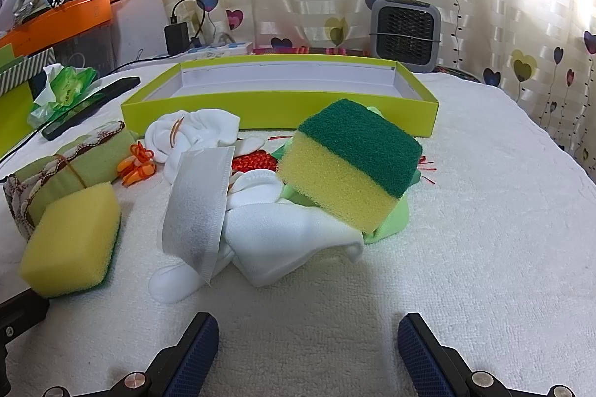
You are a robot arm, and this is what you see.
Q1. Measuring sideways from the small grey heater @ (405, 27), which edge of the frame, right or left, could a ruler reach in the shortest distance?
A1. right

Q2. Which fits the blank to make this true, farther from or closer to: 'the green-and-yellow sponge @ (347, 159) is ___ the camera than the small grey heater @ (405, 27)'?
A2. closer to

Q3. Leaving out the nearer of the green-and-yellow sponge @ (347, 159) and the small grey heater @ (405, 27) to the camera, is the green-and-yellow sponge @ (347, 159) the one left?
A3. no

